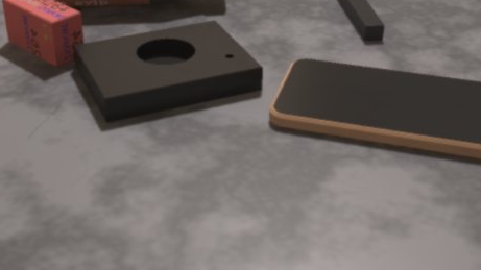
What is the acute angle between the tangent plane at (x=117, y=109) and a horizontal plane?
Approx. 90 deg.

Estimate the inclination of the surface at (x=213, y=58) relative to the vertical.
Approx. 90 deg.

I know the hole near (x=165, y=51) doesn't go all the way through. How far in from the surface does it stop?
Approx. 1.0 centimetres.

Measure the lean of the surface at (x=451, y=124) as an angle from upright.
Approx. 90 deg.

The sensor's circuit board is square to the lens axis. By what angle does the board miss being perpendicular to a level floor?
Approx. 33 deg.

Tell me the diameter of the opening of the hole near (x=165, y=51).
Approx. 3.4 centimetres.

